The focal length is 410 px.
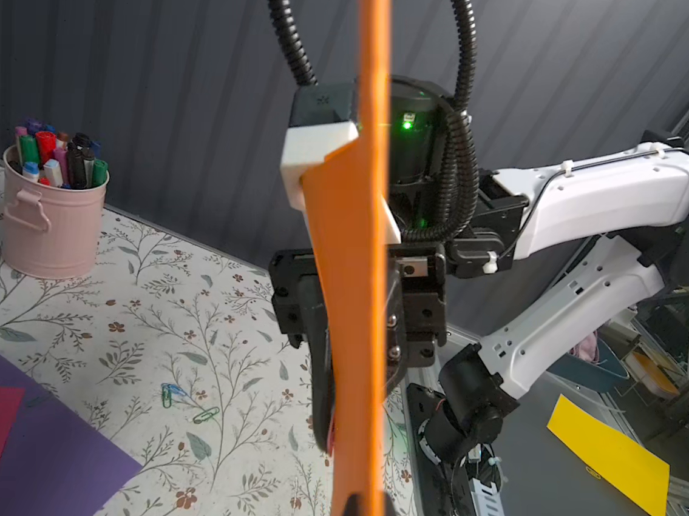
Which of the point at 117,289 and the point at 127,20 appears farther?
the point at 127,20

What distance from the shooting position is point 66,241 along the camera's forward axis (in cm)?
47.8

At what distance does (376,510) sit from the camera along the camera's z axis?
79 mm

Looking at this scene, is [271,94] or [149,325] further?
[271,94]

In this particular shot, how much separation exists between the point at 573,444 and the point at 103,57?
3.099ft

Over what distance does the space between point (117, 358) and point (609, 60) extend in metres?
0.76

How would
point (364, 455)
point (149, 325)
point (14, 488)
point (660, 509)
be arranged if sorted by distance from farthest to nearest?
point (660, 509), point (149, 325), point (14, 488), point (364, 455)

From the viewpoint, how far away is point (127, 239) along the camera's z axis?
2.002 feet

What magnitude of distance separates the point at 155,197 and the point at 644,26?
0.79m

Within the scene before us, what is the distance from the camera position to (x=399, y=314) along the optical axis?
224 millimetres

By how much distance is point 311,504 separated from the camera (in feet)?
1.34

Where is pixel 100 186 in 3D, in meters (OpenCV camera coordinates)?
(-0.271, -0.073, 0.478)

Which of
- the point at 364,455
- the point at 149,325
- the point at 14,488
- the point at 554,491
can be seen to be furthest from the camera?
the point at 554,491

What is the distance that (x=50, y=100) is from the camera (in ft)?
2.12

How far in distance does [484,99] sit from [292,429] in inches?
20.57

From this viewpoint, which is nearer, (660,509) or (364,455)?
(364,455)

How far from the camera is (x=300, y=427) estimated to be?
48.0cm

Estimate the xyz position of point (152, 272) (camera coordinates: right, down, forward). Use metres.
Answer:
(-0.263, 0.021, 0.578)

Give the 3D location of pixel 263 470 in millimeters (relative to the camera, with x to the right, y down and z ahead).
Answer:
(-83, 207, 417)

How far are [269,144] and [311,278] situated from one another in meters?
0.48

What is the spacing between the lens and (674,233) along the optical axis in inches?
14.88

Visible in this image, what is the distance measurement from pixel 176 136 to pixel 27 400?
1.361 feet

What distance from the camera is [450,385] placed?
49.6cm
